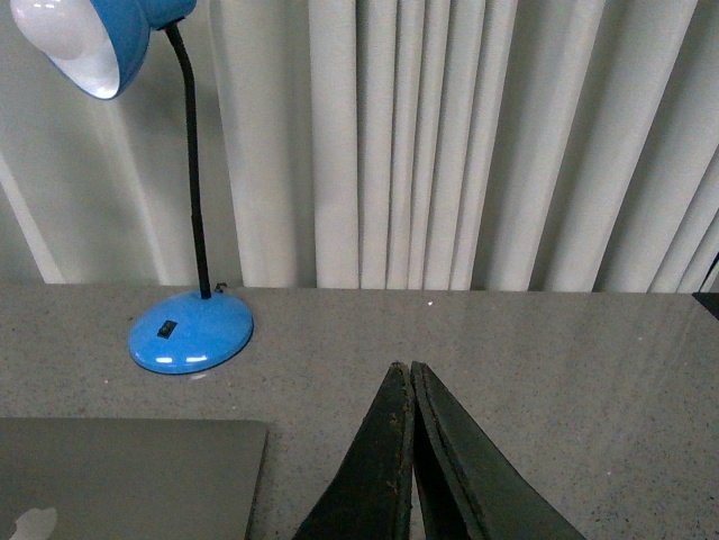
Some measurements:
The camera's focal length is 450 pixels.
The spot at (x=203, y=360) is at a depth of 47.3 centimeters.
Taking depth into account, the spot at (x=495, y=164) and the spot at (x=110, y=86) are 41.5 centimeters apart.
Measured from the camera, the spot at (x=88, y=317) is 55.2 centimeters away.
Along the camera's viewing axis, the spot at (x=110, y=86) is 35.0 centimeters out.
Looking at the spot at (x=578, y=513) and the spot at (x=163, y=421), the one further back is the spot at (x=163, y=421).
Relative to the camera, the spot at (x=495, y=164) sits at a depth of 54.8 centimeters.
